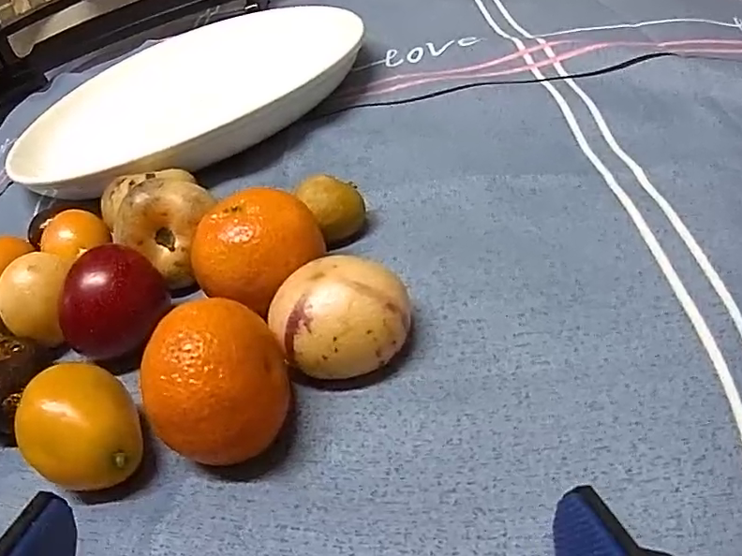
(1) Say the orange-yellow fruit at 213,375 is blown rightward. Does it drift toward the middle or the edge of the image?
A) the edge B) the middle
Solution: B
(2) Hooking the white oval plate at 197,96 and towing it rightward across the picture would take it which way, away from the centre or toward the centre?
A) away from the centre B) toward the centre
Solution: B
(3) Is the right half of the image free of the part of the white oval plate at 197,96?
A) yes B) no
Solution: A
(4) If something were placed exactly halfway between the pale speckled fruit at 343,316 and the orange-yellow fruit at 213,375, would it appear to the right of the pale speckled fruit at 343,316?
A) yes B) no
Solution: B
